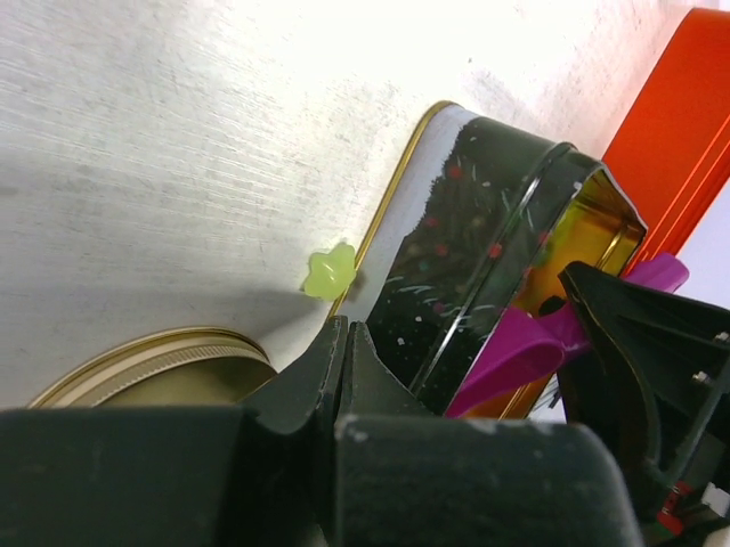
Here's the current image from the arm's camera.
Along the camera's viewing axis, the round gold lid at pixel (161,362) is 11.1 cm out.
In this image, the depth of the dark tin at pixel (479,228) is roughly 13.4 cm.
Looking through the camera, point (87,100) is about 7.8 cm away.
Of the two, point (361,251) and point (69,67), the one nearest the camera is point (69,67).
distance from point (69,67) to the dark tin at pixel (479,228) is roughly 10.5 cm
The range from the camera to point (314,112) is 11.5 cm.
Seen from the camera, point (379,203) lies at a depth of 15.4 cm.
